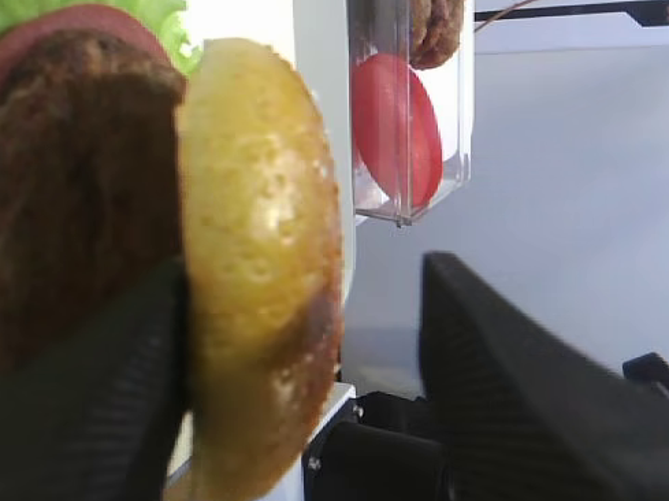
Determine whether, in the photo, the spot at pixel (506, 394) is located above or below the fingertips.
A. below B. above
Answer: A.
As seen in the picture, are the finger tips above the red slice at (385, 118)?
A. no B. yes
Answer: A.
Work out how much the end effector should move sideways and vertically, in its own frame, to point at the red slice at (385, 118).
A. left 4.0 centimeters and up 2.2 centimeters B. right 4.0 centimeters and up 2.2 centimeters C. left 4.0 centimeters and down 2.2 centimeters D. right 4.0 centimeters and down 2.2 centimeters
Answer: D.
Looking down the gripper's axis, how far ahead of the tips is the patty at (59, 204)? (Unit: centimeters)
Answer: 1.5 centimeters.
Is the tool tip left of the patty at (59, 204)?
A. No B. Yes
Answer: A.
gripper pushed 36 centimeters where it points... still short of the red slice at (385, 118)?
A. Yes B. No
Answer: B.
